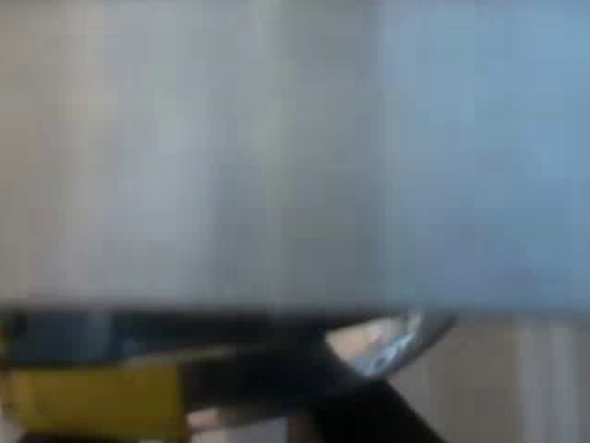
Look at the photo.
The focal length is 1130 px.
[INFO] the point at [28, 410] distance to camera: 3.5 in.
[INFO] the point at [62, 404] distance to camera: 3.5 in.
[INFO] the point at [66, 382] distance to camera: 3.5 in.
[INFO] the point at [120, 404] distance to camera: 3.5 in.
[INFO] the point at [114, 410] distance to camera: 3.5 in.
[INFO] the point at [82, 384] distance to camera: 3.5 in.
